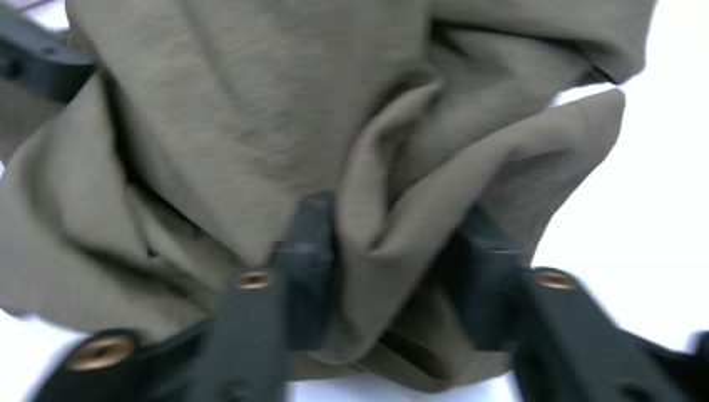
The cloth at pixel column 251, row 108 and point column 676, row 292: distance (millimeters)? Just about 200 mm.
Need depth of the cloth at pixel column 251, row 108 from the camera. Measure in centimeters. 9.4 cm, roughly.
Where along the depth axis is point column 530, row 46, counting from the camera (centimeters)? The depth is 8.9 cm.
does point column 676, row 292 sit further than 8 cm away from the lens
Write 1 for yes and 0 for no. 1
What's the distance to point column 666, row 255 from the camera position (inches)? Its depth is about 6.9 in.
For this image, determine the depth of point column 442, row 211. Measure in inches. Point column 442, row 211 sits about 3.1 in away.
